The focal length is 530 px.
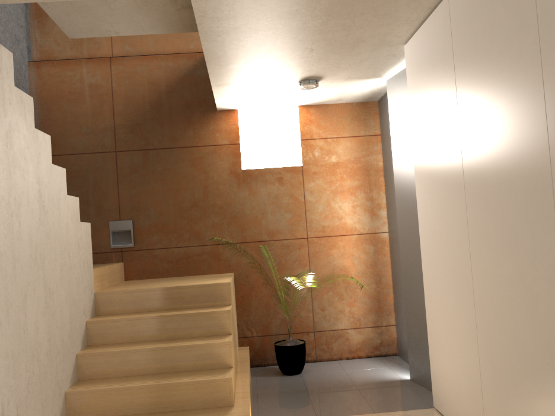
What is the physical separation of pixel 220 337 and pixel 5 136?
1.95m

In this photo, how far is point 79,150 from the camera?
5079mm

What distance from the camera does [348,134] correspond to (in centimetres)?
524

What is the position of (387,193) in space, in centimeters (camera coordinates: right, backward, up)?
(107, -515, 14)

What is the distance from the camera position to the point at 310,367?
4952mm

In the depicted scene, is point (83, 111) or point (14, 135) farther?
point (83, 111)

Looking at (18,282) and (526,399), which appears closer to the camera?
(526,399)

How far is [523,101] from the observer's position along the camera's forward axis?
2.18 meters

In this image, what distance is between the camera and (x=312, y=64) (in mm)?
3953

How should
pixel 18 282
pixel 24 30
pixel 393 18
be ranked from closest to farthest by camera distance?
pixel 18 282
pixel 393 18
pixel 24 30

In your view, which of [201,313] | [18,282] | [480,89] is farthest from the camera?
[201,313]

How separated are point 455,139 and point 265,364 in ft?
10.1

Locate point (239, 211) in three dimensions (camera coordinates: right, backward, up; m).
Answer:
(-0.37, -5.14, -0.04)

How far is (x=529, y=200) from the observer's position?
219cm

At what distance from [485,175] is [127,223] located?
3.51 m

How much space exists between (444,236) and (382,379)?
1.77 metres

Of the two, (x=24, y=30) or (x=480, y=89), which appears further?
(x=24, y=30)

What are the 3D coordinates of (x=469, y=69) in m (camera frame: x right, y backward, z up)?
(0.97, -2.66, 0.70)

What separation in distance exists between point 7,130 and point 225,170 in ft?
8.48

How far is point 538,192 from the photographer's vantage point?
2.12m

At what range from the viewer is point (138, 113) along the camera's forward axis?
202 inches

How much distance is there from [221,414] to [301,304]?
6.72 feet

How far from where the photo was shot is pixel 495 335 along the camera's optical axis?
2.57 m
